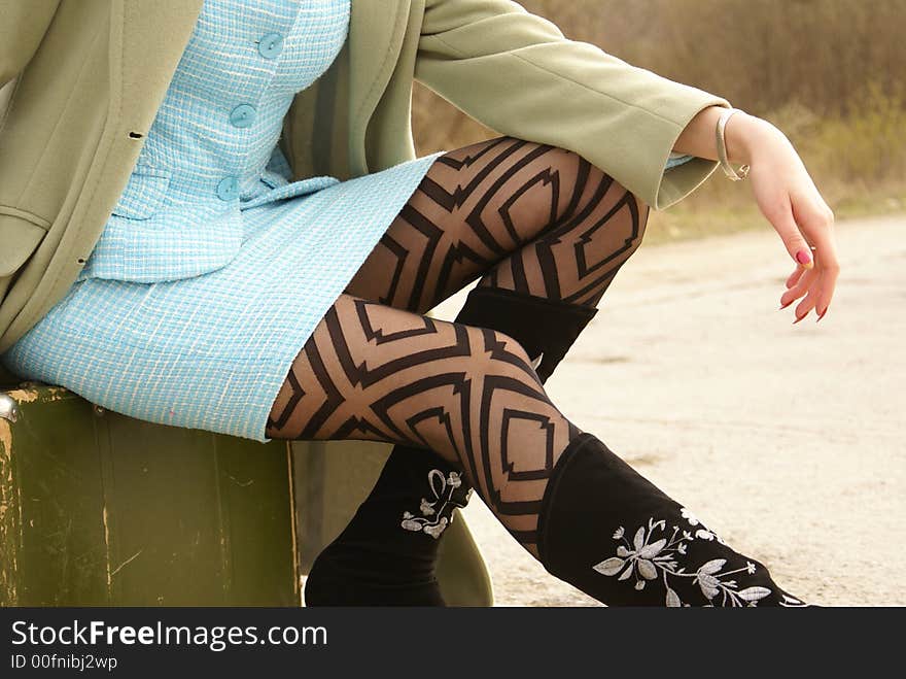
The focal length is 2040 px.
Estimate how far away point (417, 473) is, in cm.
174.4
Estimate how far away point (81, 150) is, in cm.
163.4
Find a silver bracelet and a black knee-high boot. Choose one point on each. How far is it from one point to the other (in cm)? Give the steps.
Silver bracelet: at (724, 146), depth ≈ 172.8 cm
Black knee-high boot: at (416, 476), depth ≈ 174.5 cm
Difference in the image plane ≈ 38.3 cm
Depth difference = 174.5 − 172.8 = 1.7 cm
Total distance = √(difference in the image plane² + depth difference²) = √(38.3² + 1.7²) = 38.3 cm
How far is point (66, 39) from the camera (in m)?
1.664
